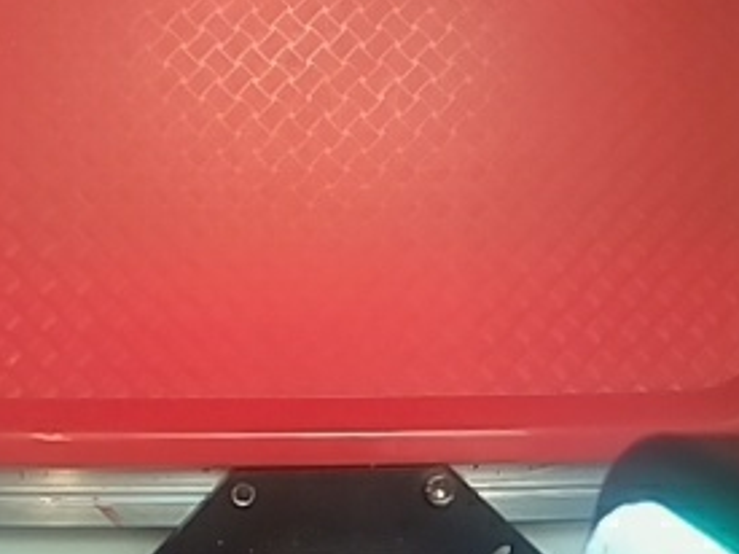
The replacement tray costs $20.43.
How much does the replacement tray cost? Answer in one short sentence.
The replacement tray costs $20.43.
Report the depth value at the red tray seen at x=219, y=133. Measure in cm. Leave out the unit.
28.5
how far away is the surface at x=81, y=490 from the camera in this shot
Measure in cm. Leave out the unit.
28.3
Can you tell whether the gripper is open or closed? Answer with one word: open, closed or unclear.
Unclear
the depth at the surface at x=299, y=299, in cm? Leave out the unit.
28.9
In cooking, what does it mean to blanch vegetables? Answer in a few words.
Briefly boil, then cool quickly
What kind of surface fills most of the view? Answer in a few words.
A red, textured tray-like surface
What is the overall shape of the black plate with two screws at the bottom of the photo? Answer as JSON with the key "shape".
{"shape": "trapezoid"}
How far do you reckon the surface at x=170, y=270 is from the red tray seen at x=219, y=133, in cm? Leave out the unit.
4.8
